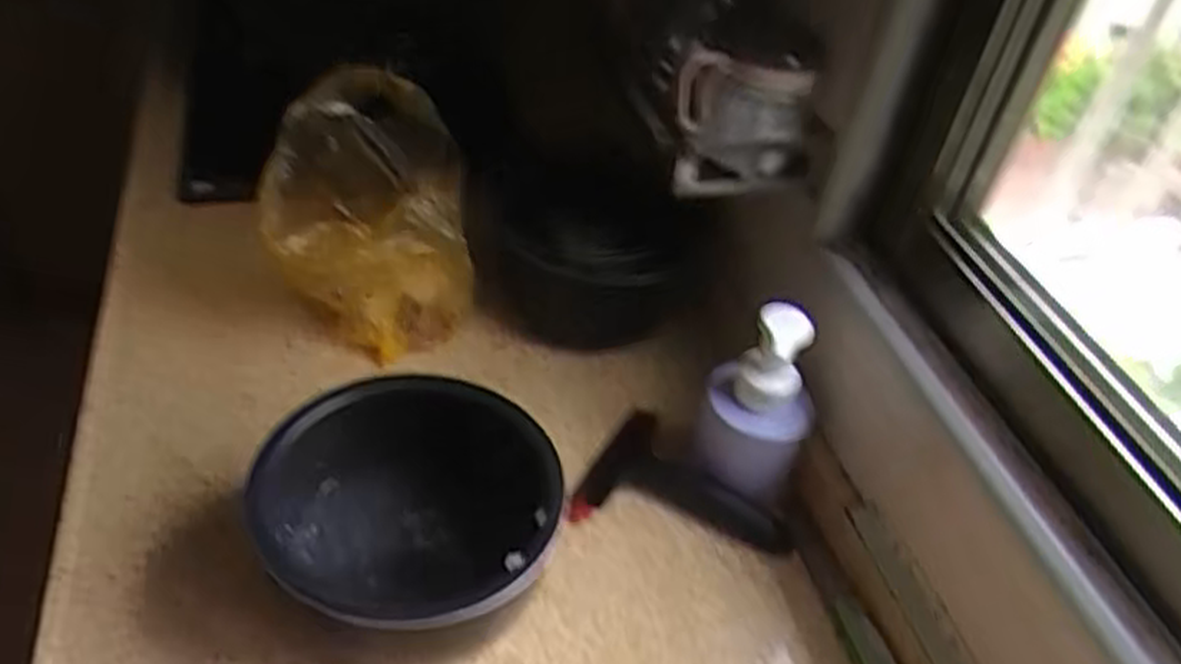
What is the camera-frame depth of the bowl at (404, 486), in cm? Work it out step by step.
Opposite edges: (244, 501), (563, 501)
Physical span parallel to the image plane ≈ 22.1 cm
Apparent span = 563 - 244 = 319 px
Focal length ≈ 950 px
Depth = focal length * physical span / apparent span = 950 * 22.1 / 319 = 65.8 cm
